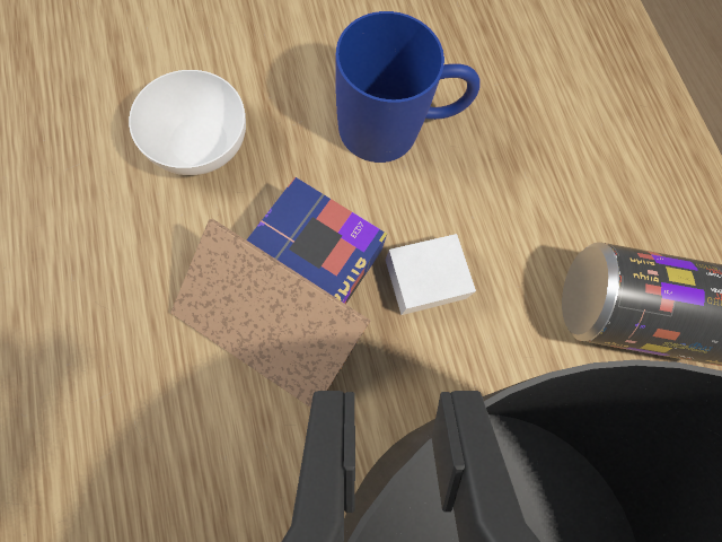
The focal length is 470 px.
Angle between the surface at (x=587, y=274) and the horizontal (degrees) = 90°
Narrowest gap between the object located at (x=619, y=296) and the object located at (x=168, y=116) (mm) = 278 mm
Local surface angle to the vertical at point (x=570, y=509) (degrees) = 90°
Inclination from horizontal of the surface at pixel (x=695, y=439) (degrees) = 84°
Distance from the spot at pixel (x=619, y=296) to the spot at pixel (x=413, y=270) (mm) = 140 mm
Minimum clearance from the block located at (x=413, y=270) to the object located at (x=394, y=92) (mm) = 83 mm
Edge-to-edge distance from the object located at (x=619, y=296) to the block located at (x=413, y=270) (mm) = 76 mm
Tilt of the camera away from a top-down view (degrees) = 17°
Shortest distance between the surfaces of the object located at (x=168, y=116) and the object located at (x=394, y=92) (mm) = 73 mm
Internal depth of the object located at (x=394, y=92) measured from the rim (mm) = 87 mm
